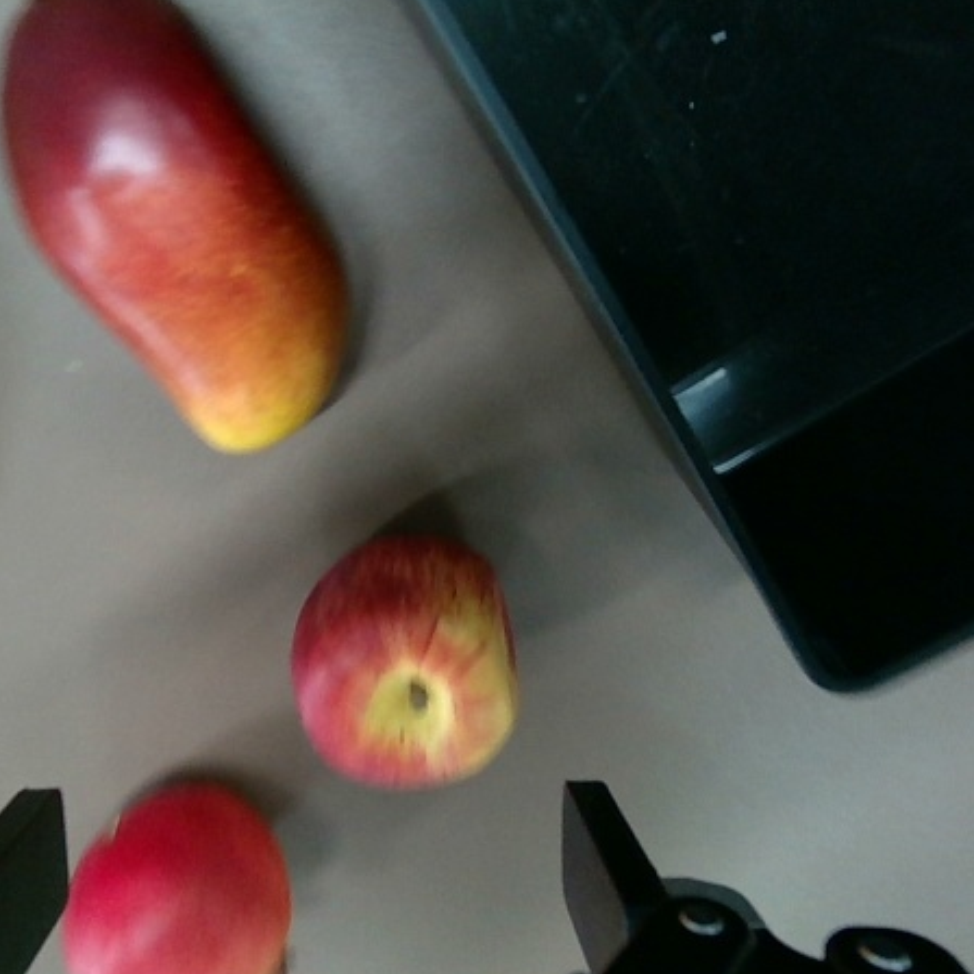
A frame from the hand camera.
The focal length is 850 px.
If the camera image were mistakenly flipped horizontally, would the pomegranate appear to the left or right of the gripper?
A) left
B) right
B

In image pixels, stepping by dx = x of the pomegranate minus x of the red-and-yellow apple moves you which way, right or left?
A) left
B) right
A

